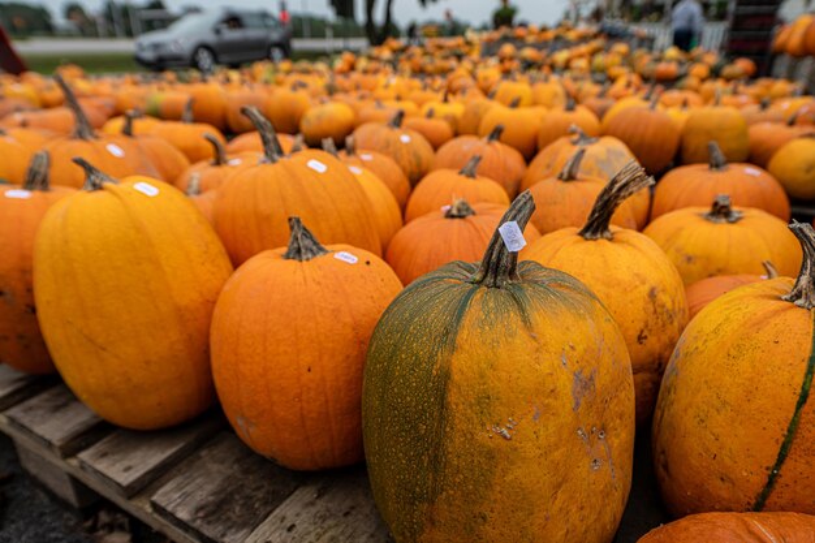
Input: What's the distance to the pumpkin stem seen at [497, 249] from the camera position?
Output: I'd estimate 23.4 in.
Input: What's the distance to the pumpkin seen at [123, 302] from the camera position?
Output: I'd estimate 29.6 in.
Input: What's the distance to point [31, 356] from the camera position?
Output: I'd estimate 37.2 in.
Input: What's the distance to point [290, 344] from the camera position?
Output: I'd estimate 27.5 in.
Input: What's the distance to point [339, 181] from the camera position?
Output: I'd estimate 36.7 in.
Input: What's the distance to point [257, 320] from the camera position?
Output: I'd estimate 27.8 in.
